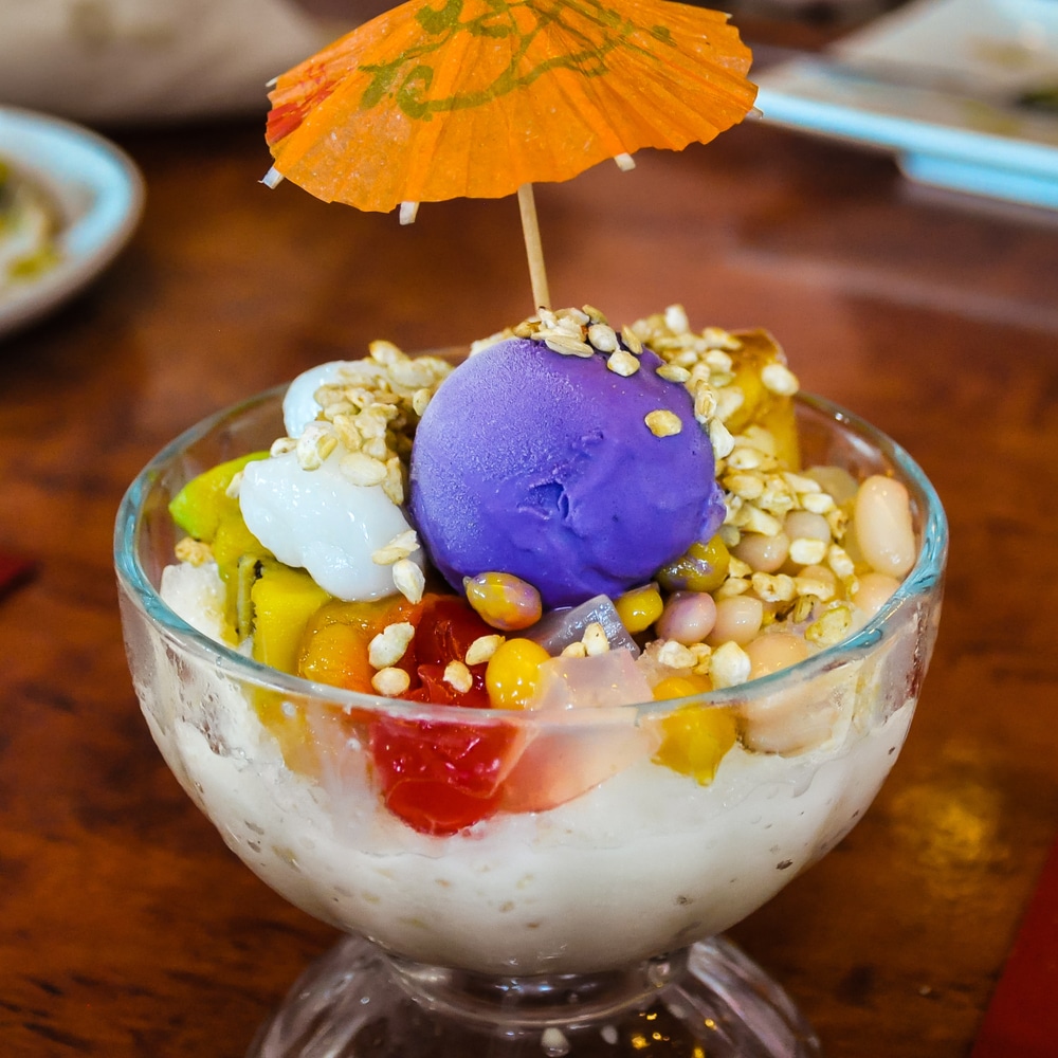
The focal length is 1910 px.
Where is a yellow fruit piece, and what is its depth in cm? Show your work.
Pixel: (762, 397)
Endpoints: (744, 331), (790, 469)
Size in pixels = sqrt((790 - 744)^2 + (469 - 331)^2) = 145 px
Physical size ≈ 2.4 cm
Depth = focal length * physical size / size in pixels = 1910 * 2.4 / 145 = 31.6 cm
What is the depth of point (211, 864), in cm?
33.1
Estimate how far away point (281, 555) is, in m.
0.280
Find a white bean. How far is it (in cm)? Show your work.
Pixel: (885, 526)
Endpoints: (875, 474), (894, 576)
Size in pixels = sqrt((894 - 875)^2 + (576 - 474)^2) = 104 px
Physical size ≈ 1.6 cm
Depth = focal length * physical size / size in pixels = 1910 * 1.6 / 104 = 29.4 cm
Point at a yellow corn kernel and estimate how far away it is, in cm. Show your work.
Pixel: (514, 673)
Endpoints: (498, 708), (529, 639)
Size in pixels = sqrt((529 - 498)^2 + (708 - 639)^2) = 76 px
Physical size ≈ 1.0 cm
Depth = focal length * physical size / size in pixels = 1910 * 1.0 / 76 = 25.1 cm
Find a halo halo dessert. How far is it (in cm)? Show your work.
Pixel: (542, 760)
Endpoints: (154, 734), (885, 772)
Size in pixels = sqrt((885 - 154)^2 + (772 - 734)^2) = 732 px
Physical size ≈ 9.9 cm
Depth = focal length * physical size / size in pixels = 1910 * 9.9 / 732 = 25.8 cm
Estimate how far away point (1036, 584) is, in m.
0.398
